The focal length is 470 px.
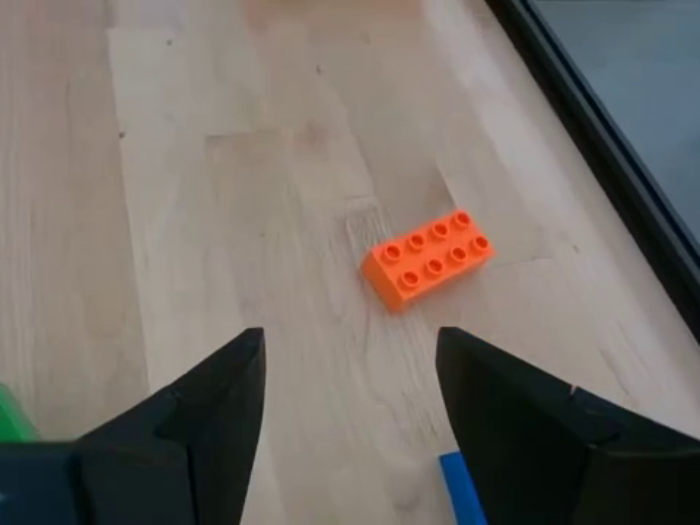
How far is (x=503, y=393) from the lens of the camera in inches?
3.08

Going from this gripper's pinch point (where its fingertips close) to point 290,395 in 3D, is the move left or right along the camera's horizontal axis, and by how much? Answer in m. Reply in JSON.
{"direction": "left", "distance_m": 0.027}

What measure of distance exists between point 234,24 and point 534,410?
0.326 m

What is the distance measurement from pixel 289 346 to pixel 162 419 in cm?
16.4

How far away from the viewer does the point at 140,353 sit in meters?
0.204

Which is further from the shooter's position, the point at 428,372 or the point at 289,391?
the point at 428,372

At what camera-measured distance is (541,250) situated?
0.949ft

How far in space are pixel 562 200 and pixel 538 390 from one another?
26.6cm

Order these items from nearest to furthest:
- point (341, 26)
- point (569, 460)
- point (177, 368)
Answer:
1. point (569, 460)
2. point (177, 368)
3. point (341, 26)

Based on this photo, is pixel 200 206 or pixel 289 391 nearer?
pixel 289 391

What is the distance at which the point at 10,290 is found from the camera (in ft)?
0.661

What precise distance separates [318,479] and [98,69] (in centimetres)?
26.2

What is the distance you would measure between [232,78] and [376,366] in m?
0.199

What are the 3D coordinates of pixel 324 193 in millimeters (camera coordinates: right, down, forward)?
(-15, -39, 269)

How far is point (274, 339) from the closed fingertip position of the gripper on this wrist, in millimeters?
121

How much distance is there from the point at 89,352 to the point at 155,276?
0.045 meters

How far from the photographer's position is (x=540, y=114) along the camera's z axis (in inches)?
13.61

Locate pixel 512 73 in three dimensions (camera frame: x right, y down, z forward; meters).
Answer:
(0.119, -0.140, 0.360)

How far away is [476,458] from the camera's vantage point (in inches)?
3.50

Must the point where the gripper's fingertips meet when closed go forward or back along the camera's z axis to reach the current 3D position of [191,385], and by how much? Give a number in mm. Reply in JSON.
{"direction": "back", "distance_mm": 38}

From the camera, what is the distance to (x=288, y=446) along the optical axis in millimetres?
203

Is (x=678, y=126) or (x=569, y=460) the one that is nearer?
(x=569, y=460)

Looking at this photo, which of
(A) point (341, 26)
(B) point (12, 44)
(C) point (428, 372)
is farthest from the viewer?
(A) point (341, 26)

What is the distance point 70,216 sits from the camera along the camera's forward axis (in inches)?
8.84

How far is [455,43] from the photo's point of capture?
14.23 inches

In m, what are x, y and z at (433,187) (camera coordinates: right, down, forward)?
(0.050, -0.045, 0.291)

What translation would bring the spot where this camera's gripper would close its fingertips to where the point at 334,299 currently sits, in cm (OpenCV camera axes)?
(-0.9, 0.0, 13.1)
